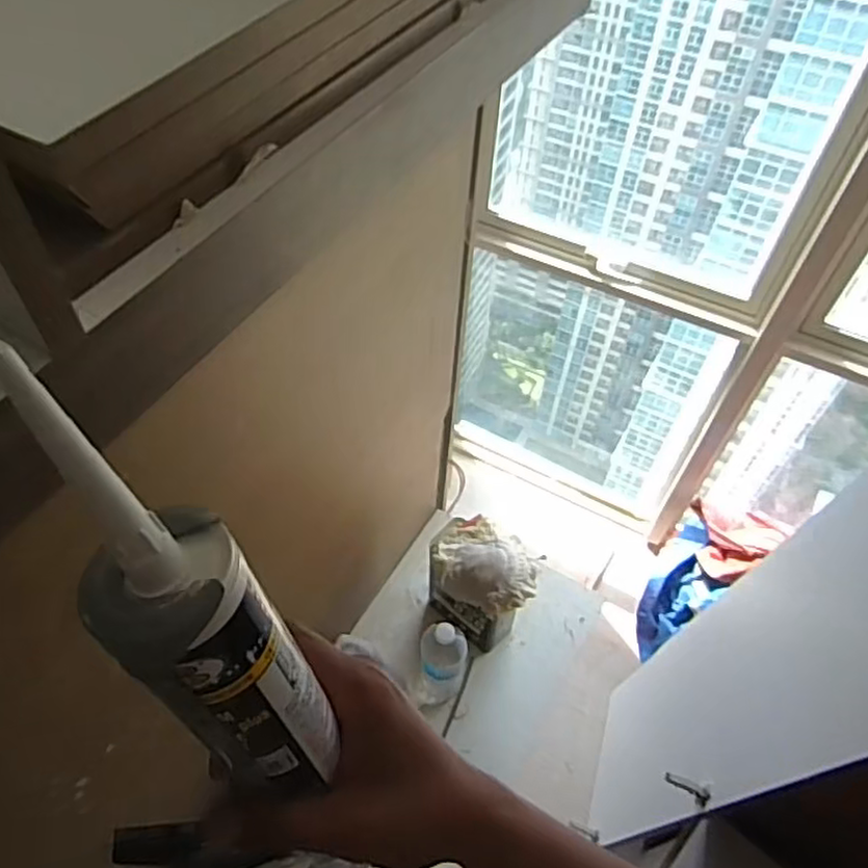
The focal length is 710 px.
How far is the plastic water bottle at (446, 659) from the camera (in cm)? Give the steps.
Opposite edges: (440, 621), (439, 706)
Real span ≈ 14.6 cm
Span in the image = √((440 − 439)² + (706 − 621)²) = 85 px
Distance = focal length × real span ÷ span in the image = 710 × 14.6 ÷ 85 = 122.0 cm
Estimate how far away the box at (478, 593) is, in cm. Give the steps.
Opposite edges: (430, 542), (516, 618)
Real span ≈ 20.6 cm
Span in the image = √((516 − 430)² + (618 − 542)²) = 115 px
Distance = focal length × real span ÷ span in the image = 710 × 20.6 ÷ 115 = 127.2 cm
